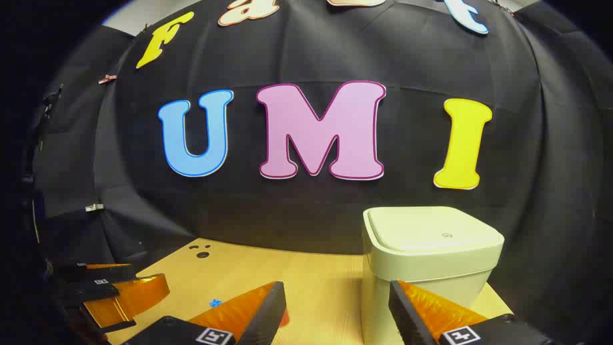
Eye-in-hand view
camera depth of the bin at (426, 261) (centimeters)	20.3
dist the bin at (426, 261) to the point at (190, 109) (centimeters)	78.5
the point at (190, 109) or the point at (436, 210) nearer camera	point at (436, 210)
